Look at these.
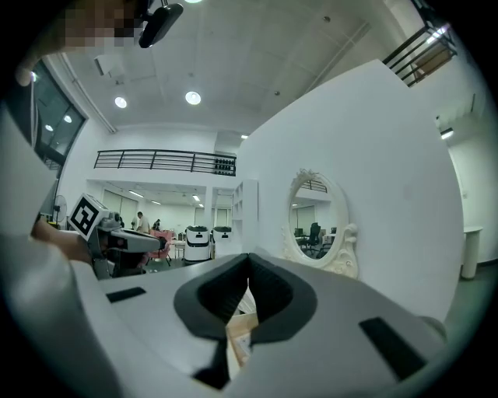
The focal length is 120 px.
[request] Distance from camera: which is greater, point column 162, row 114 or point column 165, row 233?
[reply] Point column 162, row 114
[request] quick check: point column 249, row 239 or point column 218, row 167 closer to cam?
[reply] Point column 249, row 239
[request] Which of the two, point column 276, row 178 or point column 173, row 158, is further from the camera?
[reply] Point column 173, row 158
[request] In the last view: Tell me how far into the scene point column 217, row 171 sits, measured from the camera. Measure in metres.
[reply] About 3.93 m
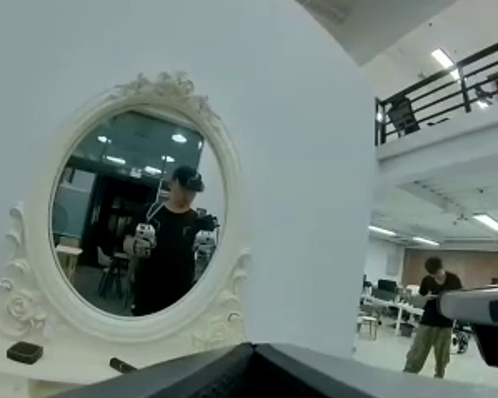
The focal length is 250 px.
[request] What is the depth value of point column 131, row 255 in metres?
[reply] About 0.59 m
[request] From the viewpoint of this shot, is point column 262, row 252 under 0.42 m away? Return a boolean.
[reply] False
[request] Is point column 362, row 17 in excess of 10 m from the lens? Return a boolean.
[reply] False
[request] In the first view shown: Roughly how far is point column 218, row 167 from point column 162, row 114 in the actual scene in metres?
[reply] About 3.23 m
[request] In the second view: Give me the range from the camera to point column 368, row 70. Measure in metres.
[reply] About 4.69 m
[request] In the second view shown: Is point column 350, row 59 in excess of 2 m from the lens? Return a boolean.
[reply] False
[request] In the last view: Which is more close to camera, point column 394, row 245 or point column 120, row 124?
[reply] Point column 120, row 124
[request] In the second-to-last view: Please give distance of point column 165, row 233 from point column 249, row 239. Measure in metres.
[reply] About 2.73 m
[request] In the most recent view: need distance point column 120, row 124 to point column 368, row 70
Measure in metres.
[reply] About 5.54 m
